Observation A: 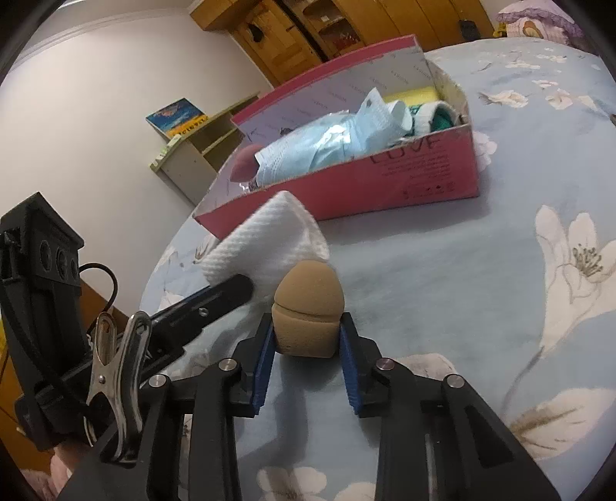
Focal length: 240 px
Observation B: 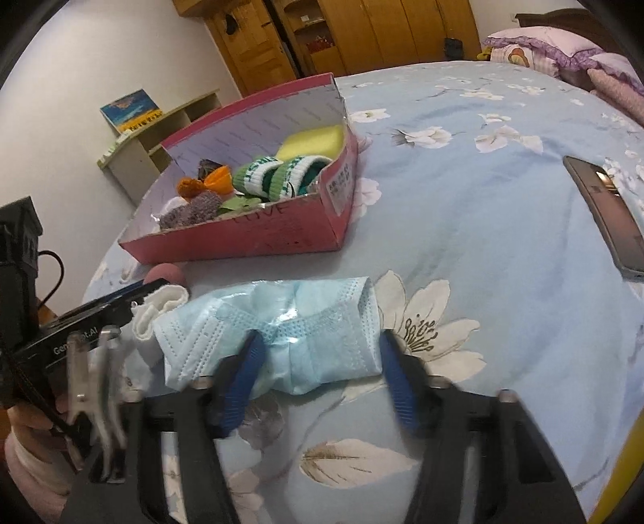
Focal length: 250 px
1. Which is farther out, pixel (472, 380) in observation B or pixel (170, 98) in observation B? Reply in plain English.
I'd go with pixel (170, 98) in observation B.
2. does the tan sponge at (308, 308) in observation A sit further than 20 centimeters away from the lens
No
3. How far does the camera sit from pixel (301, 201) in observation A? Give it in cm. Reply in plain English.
Its depth is about 16.9 centimeters.
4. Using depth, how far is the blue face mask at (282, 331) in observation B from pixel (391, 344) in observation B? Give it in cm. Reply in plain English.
The distance is about 5.1 centimeters.
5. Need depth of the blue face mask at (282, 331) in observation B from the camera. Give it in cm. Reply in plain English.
It's about 11.5 centimeters away.
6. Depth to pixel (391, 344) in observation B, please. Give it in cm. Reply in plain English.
9.9 centimeters from the camera.
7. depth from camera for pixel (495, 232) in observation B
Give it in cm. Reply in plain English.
It's about 13.2 centimeters away.
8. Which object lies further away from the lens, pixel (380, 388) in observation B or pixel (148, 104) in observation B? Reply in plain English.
I think pixel (148, 104) in observation B.
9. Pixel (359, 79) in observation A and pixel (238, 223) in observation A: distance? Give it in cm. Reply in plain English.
About 20.7 centimeters, straight-line.
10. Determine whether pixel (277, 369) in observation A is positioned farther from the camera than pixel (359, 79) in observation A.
No
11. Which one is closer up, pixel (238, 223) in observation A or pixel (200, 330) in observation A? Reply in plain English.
Pixel (200, 330) in observation A.
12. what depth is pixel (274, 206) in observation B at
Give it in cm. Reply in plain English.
I'd estimate 14.7 centimeters.
